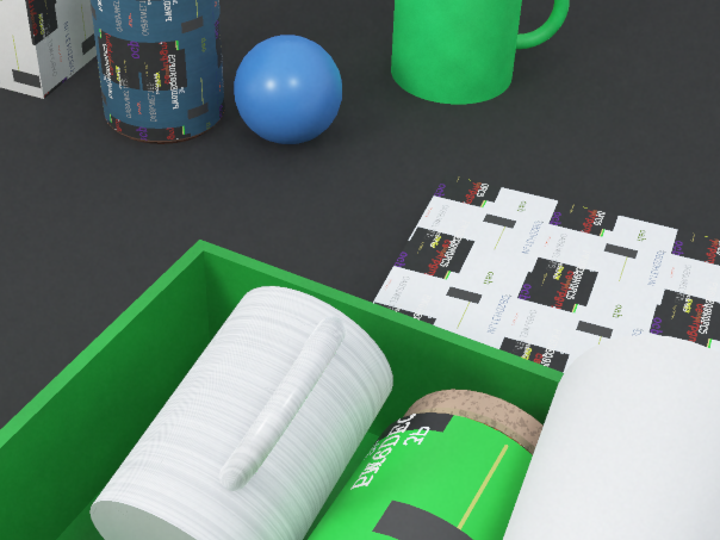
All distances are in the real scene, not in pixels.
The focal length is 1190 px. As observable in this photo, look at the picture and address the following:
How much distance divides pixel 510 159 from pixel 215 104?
0.182 metres

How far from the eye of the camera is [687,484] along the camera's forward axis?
356 mm

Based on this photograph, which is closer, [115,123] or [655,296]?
[655,296]

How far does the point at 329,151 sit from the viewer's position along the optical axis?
28.46 inches

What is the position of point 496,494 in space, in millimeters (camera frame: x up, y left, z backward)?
(-78, -48, -416)

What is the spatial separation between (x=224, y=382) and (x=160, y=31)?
31.1 centimetres

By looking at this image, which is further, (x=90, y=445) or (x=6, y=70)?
(x=6, y=70)

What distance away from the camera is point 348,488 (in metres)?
0.433

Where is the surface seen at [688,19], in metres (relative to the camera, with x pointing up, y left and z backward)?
(0.183, -0.241, -0.871)

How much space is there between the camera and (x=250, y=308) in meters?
0.447

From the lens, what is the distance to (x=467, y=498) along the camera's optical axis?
41.0 cm

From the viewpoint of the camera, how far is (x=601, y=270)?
60.0 centimetres

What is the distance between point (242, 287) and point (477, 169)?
232mm

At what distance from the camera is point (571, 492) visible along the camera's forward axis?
0.356 m

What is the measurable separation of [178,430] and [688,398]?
0.561 ft

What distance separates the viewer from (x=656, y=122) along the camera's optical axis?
2.496 ft

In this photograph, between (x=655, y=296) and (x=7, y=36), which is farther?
(x=7, y=36)

